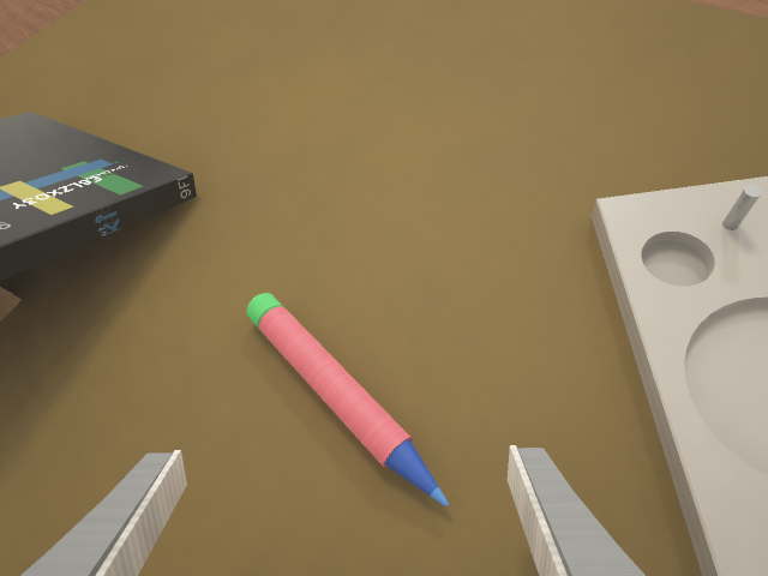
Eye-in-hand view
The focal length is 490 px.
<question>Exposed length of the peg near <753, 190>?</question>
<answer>1.5 centimeters</answer>
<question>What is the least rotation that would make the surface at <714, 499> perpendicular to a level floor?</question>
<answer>90°</answer>
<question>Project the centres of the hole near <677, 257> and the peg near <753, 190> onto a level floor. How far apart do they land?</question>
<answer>2.0 centimeters</answer>
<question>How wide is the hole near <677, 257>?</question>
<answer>1.9 centimeters</answer>
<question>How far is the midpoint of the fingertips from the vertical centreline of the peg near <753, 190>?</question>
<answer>12.9 centimeters</answer>
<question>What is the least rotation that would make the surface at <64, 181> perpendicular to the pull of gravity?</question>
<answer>27°</answer>
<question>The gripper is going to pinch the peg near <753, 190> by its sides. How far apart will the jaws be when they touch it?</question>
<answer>0.4 centimeters</answer>
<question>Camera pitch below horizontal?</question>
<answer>58°</answer>
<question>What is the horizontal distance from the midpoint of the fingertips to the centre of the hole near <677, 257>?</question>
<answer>10.9 centimeters</answer>
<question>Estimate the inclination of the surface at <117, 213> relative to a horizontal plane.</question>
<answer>90°</answer>
